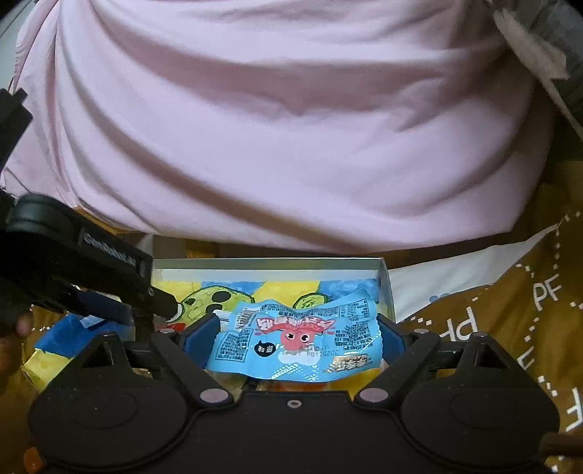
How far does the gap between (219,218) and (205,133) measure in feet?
0.38

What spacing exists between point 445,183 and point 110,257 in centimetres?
32.7

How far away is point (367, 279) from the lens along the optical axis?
287mm

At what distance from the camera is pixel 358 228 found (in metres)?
0.28

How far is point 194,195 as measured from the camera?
1.033 ft

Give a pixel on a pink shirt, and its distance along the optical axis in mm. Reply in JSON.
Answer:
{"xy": [291, 127], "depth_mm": 324}

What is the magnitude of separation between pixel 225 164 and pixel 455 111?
1.030ft

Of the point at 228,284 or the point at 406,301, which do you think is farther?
the point at 228,284

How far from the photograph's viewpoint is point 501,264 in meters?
0.22

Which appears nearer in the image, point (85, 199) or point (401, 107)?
point (401, 107)

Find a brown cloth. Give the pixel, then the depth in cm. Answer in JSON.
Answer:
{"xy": [510, 328], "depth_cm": 14.5}

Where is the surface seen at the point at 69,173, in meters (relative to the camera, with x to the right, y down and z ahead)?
(-0.445, -0.154, 0.381)

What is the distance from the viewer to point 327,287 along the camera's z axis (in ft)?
0.96

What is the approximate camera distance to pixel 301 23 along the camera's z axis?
293 mm

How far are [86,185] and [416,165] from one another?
51.5 centimetres

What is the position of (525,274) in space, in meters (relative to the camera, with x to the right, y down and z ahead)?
(0.184, 0.018, 0.159)

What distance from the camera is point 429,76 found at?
0.27 m

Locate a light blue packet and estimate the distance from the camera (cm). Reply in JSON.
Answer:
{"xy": [295, 339], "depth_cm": 11.9}

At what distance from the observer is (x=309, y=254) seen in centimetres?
31.7
